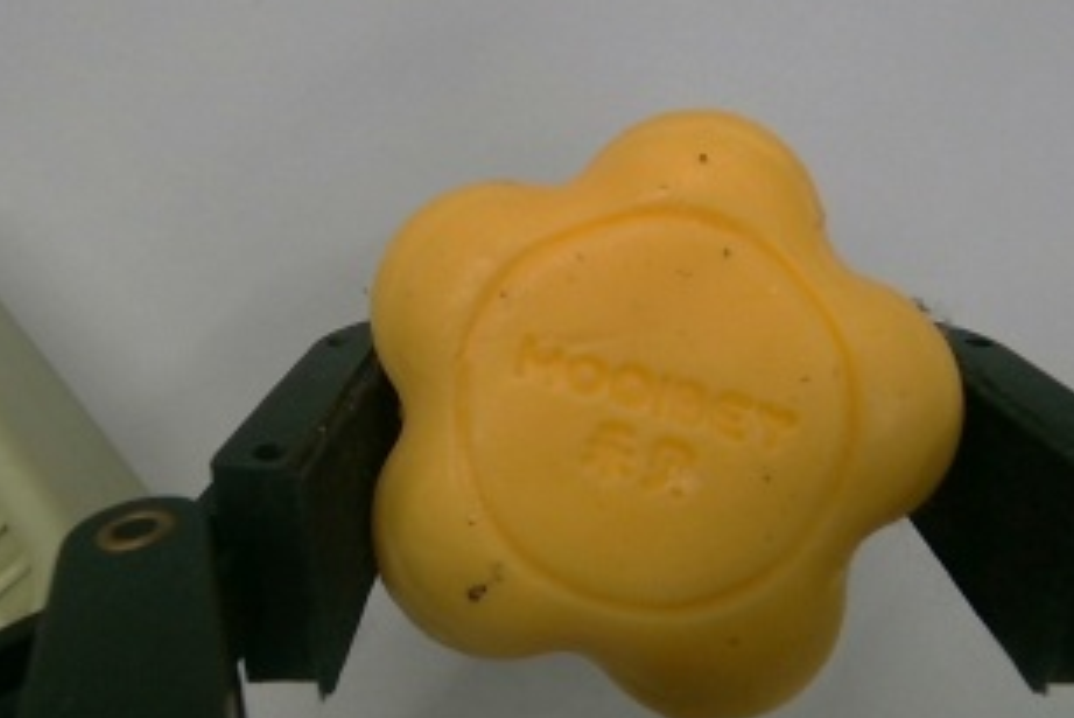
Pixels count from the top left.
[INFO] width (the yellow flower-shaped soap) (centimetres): 5.4
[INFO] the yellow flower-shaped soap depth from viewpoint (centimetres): 6.8
